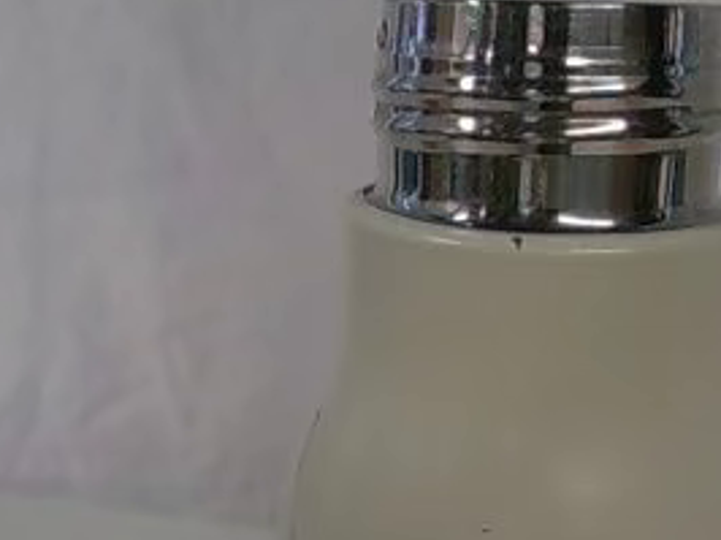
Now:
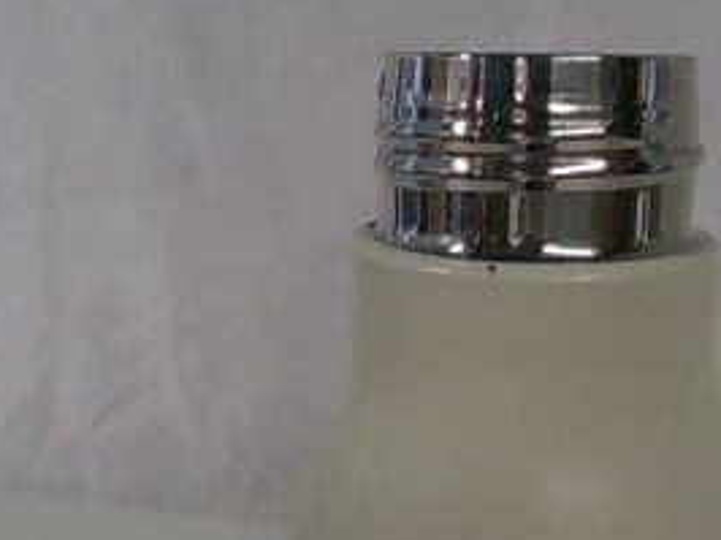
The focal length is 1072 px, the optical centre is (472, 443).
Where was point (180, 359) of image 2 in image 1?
[168, 357]
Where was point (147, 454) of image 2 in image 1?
[134, 452]
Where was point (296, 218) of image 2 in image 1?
[289, 217]
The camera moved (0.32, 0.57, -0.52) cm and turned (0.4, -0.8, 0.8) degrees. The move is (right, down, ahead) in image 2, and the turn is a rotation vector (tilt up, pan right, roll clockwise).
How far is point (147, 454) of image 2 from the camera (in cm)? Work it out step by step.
In image 1: (134, 452)
Lens distortion: small
Without the rotation = (134, 452) rotated by (-0.4, 0.8, -0.8) degrees = (151, 464)
Disparity in y = 464 - 454 = 10 px
Pixels from centre = 464 - 443 = 21 px
Depth = (focal length * move down - pixels from centre * move ahead) / disparity = (1072 * 0.57 - 21 * (-0.52)) / 10 = (611.04 - (-10.92)) / 10 = 621.96 / 10 = 62.2 cm
